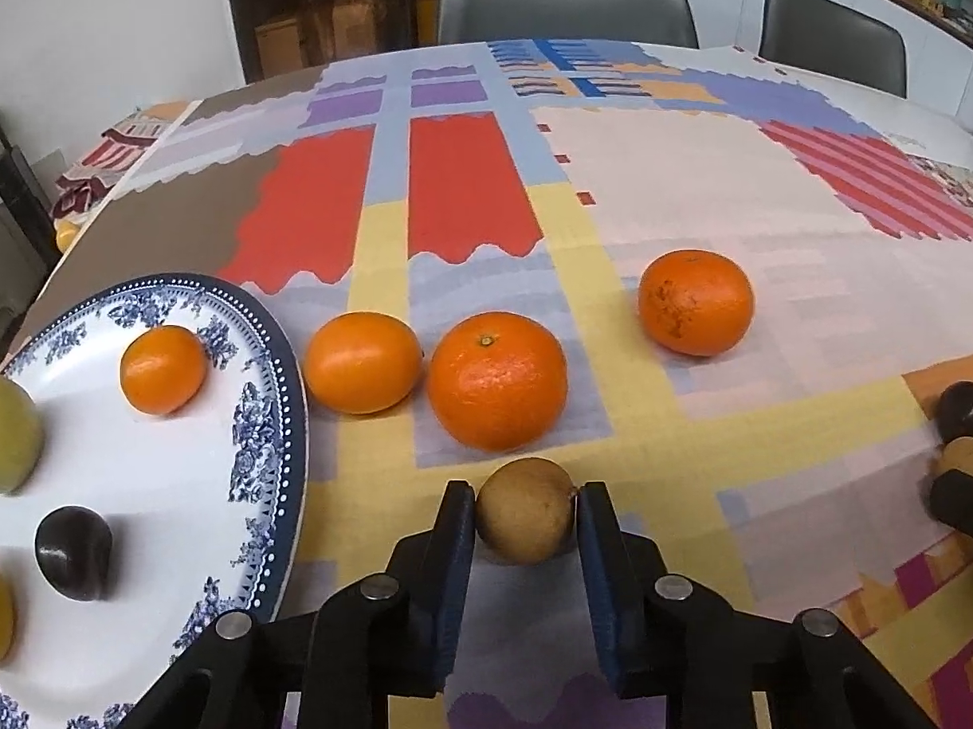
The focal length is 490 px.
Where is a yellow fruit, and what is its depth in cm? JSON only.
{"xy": [523, 500], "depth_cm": 11.0}
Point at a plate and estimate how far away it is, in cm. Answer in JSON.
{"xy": [201, 490], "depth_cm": 12.5}
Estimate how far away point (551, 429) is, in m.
0.15
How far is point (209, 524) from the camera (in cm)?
11.7
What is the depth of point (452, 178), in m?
0.25
